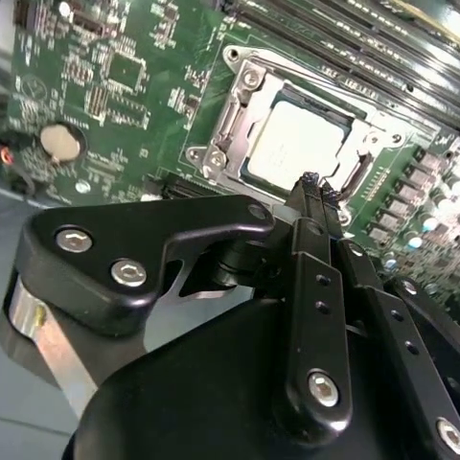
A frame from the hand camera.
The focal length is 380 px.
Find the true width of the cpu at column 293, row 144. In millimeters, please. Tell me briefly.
The real-world width of the cpu at column 293, row 144 is close to 43 millimeters.

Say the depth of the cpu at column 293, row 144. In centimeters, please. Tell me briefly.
Along the camera's viewing axis, the cpu at column 293, row 144 is 19.6 centimeters out.

